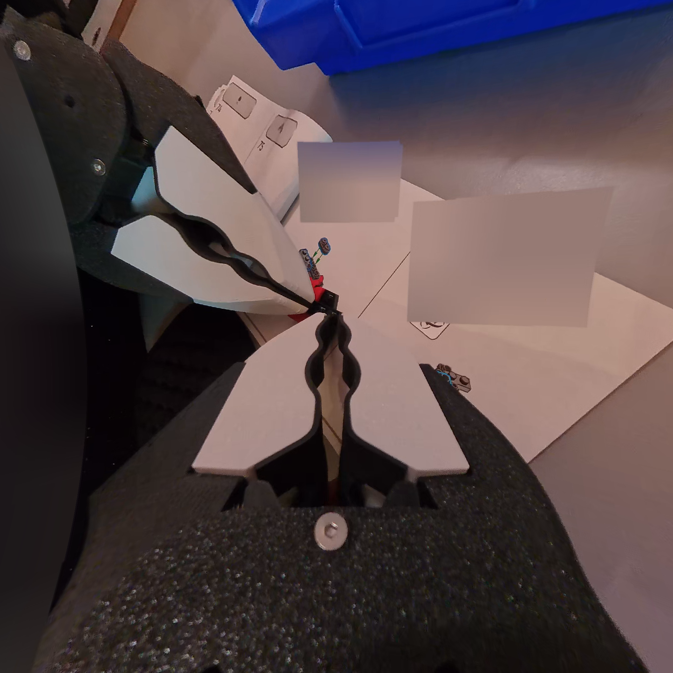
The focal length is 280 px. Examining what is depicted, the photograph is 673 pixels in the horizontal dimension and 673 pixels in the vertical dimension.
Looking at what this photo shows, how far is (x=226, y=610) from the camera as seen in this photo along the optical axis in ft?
0.135

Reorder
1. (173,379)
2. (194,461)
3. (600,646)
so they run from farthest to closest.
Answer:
1. (173,379)
2. (194,461)
3. (600,646)

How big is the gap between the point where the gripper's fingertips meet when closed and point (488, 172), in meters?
0.096

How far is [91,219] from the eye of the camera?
126mm

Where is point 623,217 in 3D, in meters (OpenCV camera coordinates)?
(0.101, -0.042, 0.099)

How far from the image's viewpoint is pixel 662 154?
0.315ft

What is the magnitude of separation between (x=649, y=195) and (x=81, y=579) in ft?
0.592

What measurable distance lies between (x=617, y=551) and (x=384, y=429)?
8.7 centimetres

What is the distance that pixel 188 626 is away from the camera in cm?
4.0

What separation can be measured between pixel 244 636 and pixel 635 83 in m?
0.192

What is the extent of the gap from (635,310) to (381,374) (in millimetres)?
87

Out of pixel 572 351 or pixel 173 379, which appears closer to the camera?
pixel 572 351

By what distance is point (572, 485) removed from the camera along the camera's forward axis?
0.095m

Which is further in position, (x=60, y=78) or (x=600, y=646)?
(x=60, y=78)

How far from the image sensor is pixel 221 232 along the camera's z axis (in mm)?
128

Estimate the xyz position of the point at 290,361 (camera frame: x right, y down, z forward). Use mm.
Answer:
(-15, 9, 95)

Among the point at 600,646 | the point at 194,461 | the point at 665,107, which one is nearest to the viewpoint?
the point at 600,646

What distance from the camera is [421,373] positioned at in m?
0.090

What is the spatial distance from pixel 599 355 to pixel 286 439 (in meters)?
0.107

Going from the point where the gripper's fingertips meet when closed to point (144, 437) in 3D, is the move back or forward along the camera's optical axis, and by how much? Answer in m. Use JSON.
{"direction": "forward", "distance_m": 0.066}

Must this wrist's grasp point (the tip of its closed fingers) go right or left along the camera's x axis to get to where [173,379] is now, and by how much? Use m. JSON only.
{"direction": "left", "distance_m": 0.116}

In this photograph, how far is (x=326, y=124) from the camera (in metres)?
0.185

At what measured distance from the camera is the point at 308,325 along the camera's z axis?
0.376 ft

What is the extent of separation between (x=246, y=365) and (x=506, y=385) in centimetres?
9.7

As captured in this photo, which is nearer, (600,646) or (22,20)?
(600,646)

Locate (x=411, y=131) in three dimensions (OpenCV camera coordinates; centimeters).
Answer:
(4.0, -10.9, 15.0)

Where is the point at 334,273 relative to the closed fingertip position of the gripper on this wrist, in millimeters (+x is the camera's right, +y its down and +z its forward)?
(0, -27, 18)
